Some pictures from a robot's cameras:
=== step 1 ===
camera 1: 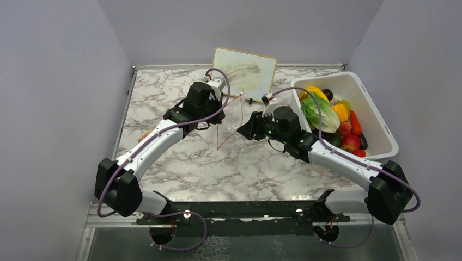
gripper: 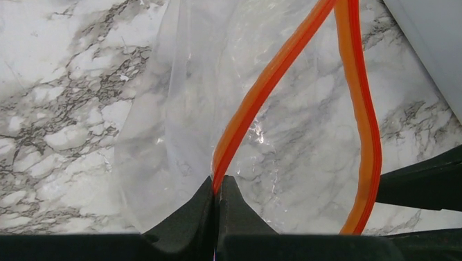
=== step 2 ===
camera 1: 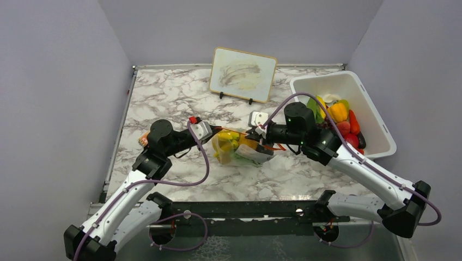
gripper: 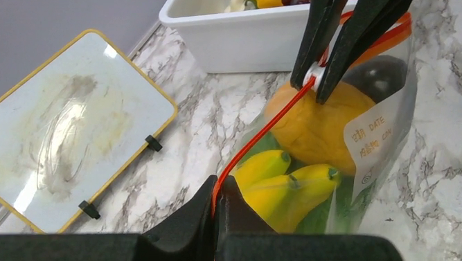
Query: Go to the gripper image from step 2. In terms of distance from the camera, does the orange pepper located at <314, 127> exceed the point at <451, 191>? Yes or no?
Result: no
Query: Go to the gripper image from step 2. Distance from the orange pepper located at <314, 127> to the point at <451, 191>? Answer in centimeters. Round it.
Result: 29cm
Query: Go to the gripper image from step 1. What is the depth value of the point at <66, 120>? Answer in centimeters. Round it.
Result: 30cm
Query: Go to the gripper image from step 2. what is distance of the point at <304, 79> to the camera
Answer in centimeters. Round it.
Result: 18cm
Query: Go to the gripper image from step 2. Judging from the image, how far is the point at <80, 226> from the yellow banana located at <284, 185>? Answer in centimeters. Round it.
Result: 44cm
